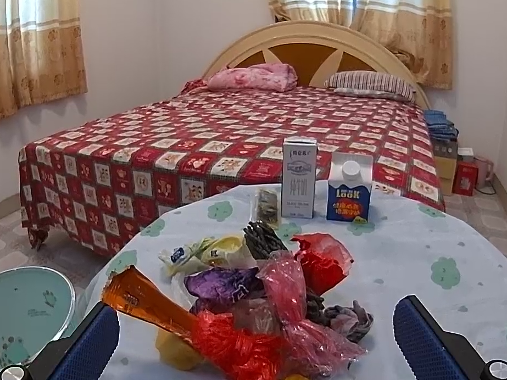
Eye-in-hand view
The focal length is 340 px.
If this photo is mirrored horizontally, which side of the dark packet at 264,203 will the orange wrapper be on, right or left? Right.
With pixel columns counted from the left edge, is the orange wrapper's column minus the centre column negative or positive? Negative.
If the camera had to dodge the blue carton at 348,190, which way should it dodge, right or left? Left.
